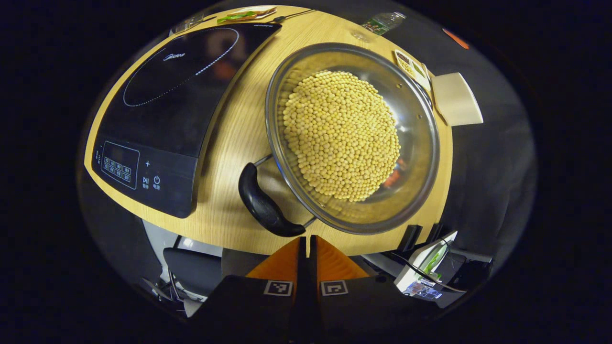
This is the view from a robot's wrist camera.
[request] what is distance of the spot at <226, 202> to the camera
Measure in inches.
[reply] Somewhere near 6.2 in.
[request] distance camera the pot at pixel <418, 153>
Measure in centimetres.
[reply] It's roughly 18.3 cm from the lens.
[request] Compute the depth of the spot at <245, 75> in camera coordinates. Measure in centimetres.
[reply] Somewhere near 13.9 cm.
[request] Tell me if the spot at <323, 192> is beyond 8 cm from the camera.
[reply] Yes
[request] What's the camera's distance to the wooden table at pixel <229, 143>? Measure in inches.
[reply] Somewhere near 5.9 in.
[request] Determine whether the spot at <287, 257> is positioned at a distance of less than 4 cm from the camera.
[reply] No
